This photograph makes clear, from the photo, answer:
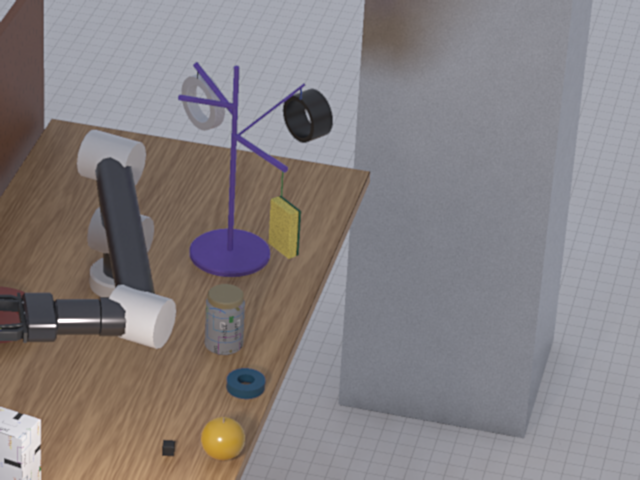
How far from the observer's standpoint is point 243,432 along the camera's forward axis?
483.1 cm

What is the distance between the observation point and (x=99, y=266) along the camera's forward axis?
5277 millimetres

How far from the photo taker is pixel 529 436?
6.272 meters

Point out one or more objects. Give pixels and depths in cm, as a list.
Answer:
- sponge (284, 227): 515.8 cm

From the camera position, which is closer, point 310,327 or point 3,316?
point 3,316

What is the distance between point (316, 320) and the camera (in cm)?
662.1

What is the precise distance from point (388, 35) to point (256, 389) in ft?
3.596

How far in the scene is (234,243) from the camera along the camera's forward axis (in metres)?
5.407

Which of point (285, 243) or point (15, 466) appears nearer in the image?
point (15, 466)

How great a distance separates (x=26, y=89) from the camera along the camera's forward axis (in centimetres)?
565.5

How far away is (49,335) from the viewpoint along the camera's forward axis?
15.504ft

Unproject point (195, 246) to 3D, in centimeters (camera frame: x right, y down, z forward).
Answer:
(-24.3, 1.3, 539.1)

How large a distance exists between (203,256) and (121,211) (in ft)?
1.461

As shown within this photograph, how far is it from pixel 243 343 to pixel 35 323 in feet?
1.822

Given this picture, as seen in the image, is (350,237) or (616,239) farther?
(616,239)

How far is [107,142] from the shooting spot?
5062mm

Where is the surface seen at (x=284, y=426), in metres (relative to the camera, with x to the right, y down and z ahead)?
(-0.080, 0.422, 6.259)

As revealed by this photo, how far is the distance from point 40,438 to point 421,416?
1773mm
